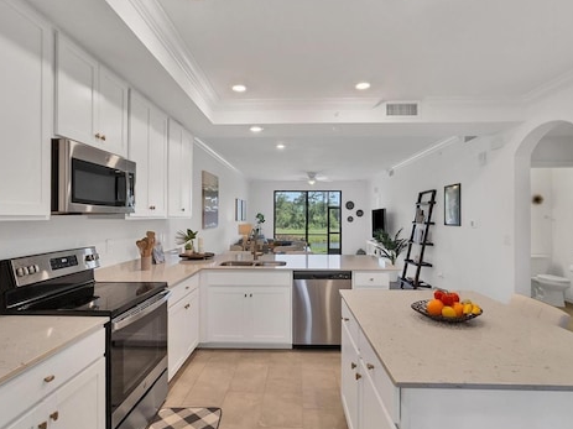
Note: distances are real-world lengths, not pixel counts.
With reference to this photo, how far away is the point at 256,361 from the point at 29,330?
7.02ft

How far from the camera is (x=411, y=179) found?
22.5 ft

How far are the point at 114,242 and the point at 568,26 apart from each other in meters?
3.74

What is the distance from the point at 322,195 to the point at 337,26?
8.59 m

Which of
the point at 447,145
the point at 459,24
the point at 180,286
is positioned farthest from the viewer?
the point at 447,145

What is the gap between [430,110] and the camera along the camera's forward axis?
3.47 m

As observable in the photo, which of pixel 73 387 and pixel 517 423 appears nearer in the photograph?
pixel 517 423

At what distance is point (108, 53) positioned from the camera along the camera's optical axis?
6.58ft

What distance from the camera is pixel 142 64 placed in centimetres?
215

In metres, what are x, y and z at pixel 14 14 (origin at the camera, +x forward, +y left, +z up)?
(1.43, 1.21, 0.89)

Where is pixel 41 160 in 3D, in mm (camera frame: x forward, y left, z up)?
(1571, 1203, 267)

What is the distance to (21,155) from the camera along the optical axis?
1456 millimetres

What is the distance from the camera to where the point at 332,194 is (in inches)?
418

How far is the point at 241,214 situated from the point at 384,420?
7.92m

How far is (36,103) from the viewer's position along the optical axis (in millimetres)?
1538

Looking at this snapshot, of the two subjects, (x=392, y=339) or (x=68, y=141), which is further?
(x=68, y=141)

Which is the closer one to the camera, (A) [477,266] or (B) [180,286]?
(B) [180,286]

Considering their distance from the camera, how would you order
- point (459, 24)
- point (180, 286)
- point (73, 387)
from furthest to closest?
point (180, 286), point (459, 24), point (73, 387)

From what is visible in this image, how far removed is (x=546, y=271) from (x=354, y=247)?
5.48 m

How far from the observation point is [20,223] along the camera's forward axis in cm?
184

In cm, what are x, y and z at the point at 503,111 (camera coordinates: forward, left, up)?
(348, -231, 110)

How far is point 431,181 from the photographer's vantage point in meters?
5.92

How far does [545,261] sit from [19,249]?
696 centimetres
